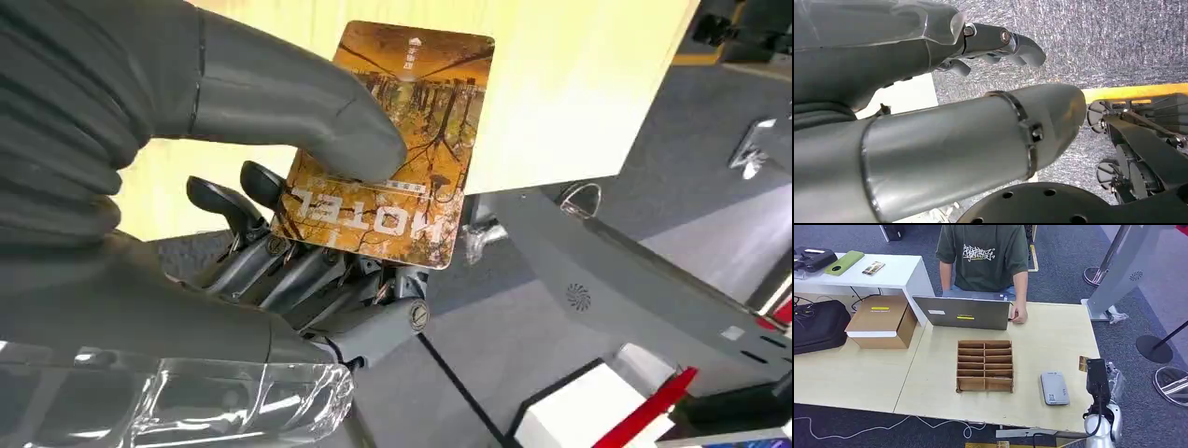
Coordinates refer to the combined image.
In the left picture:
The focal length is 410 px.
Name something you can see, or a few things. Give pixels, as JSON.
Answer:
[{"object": "orange-brown card", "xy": [435, 145]}]

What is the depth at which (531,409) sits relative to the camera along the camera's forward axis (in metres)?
2.923

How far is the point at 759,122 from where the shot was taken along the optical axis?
2569mm

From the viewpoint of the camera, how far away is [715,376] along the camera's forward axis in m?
0.970

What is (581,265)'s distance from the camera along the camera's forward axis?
124.6cm

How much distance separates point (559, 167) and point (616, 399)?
327.4cm

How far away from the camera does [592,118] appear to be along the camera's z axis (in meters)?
0.412

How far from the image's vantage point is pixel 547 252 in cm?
134.5

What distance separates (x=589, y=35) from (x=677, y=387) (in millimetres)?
1150

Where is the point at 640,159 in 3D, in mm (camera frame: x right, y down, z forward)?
(1244, -352, 2039)

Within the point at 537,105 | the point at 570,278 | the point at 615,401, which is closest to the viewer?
the point at 537,105

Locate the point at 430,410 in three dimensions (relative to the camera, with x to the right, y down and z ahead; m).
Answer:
(0.198, 1.098, 2.407)

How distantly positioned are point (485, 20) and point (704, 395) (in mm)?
1162

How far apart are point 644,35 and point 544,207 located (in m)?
1.161

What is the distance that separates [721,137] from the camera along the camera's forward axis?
2.402m

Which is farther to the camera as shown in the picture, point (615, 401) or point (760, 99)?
point (615, 401)

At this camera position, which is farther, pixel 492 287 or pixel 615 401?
pixel 615 401

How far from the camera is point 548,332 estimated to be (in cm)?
262.2
